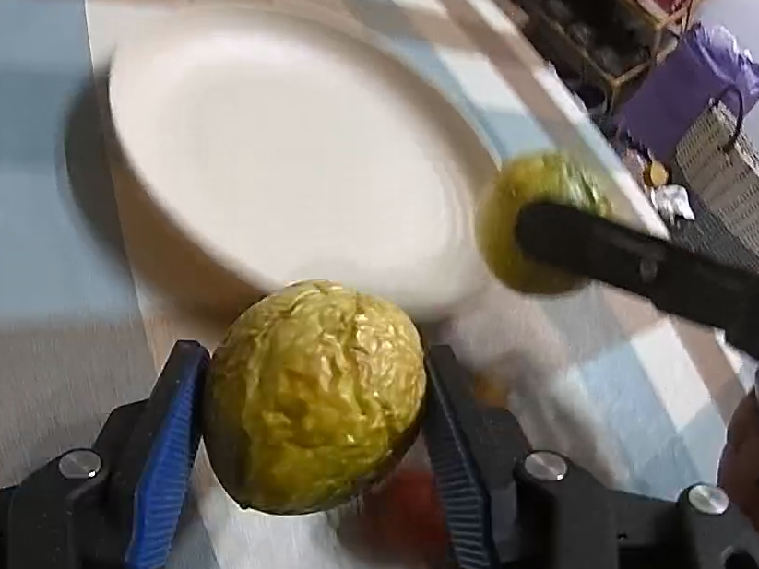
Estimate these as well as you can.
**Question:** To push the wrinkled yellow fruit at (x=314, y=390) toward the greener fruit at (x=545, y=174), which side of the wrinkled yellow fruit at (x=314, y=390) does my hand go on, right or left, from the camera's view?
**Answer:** left

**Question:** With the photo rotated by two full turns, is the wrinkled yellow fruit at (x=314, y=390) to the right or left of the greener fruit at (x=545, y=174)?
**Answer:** left

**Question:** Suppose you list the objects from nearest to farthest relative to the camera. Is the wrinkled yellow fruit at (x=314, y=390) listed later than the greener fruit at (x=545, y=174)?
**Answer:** no

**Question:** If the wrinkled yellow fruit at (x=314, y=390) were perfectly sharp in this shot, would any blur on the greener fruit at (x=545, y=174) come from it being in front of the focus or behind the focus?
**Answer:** behind the focus

